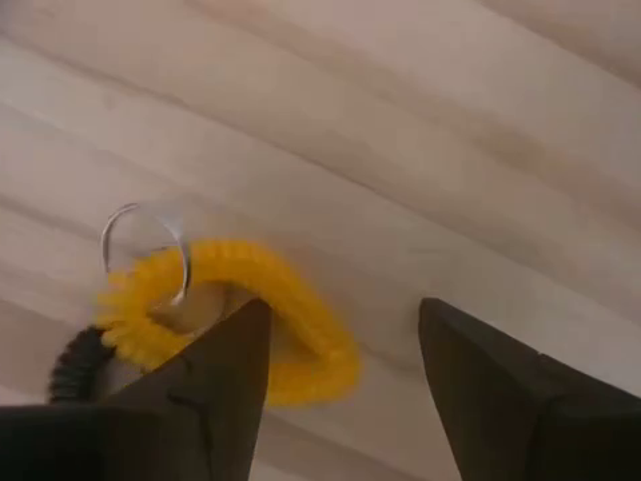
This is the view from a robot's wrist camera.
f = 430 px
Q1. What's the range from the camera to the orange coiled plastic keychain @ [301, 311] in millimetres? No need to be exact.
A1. 105

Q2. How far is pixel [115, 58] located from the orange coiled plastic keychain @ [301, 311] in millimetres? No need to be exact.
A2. 76

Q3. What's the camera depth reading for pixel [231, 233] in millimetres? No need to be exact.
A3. 108

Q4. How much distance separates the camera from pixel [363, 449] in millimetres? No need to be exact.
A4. 118

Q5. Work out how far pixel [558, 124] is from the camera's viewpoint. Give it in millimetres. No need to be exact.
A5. 108

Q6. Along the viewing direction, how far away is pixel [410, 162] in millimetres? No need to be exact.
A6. 108

